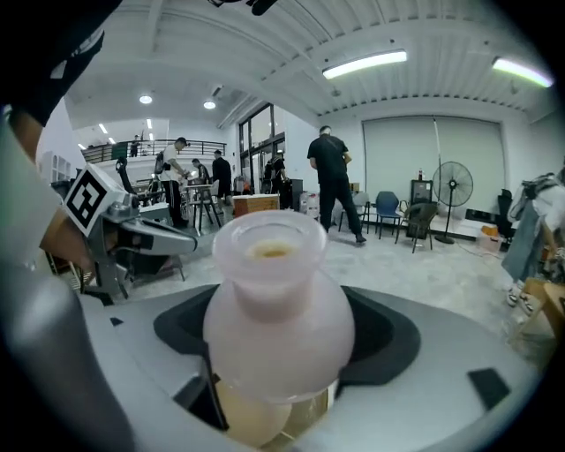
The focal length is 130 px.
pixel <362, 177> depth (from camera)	2.79 metres
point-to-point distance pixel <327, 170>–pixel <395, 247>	1.49 metres
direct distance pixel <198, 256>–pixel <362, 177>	3.61 metres
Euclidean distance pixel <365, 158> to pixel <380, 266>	2.68 metres
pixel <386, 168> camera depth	2.44 metres
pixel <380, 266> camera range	1.22 metres
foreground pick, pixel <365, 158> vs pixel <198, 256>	pixel <198, 256>
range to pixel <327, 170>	1.67 metres
